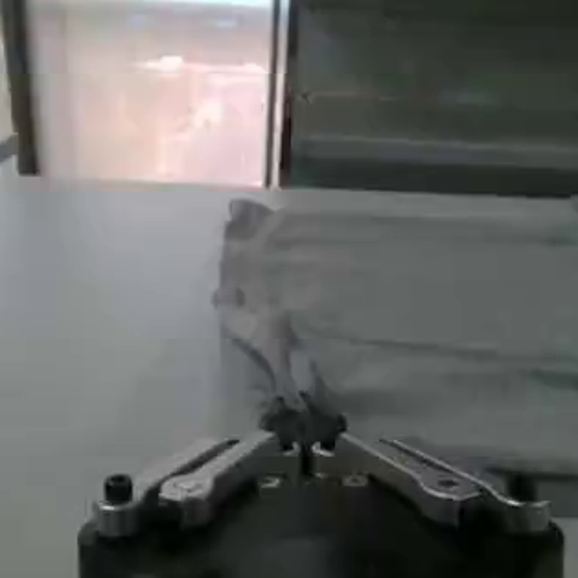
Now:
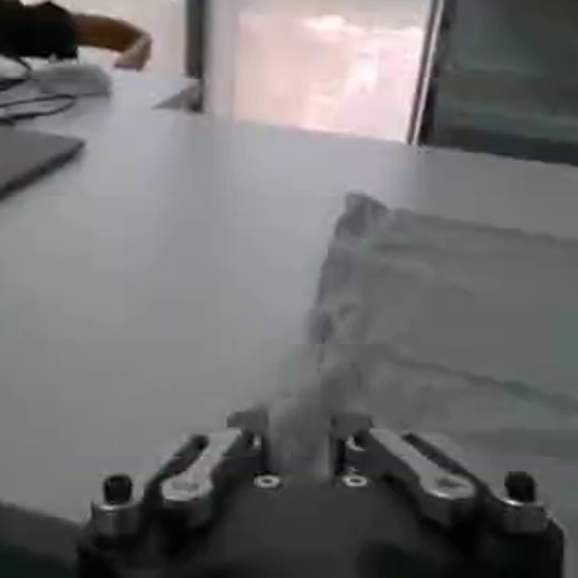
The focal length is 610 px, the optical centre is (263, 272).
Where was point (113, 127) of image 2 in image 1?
out of view
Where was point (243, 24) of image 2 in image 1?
[75, 67]
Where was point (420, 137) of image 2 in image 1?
[282, 173]
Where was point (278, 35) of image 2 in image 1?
[114, 76]
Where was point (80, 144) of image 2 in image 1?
out of view
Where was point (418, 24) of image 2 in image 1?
[264, 57]
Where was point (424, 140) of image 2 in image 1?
[286, 176]
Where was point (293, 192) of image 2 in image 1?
[142, 274]
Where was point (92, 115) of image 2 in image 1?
out of view
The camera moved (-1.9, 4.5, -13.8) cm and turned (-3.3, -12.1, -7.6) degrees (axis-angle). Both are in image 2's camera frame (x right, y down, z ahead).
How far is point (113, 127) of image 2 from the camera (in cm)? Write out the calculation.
Same point in image 1: out of view, so can't triangulate
Depth by eye ≈ 69.4 cm
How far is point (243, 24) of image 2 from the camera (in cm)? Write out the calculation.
Same point in image 1: (75, 67)
Lens distortion: small
With the camera's turn undone = (75, 67) rotated by (3.3, 12.1, 7.6) degrees = (237, 21)
Parallax in x = 237 - 243 = -6 px, too small to triangulate
Depth by eye ≈ 182.4 cm
